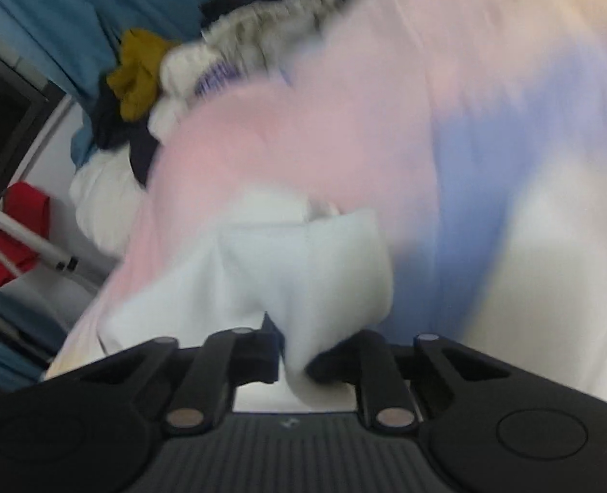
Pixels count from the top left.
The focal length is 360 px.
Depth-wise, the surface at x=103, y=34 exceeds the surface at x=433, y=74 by 27.9 inches.
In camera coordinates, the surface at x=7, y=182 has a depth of 45.6 inches.
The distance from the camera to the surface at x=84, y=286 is 51.5 inches.
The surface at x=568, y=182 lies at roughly 6.0 inches from the camera.
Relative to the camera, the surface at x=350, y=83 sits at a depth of 12.1 inches.
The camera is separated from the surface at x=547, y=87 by 7.8 inches.
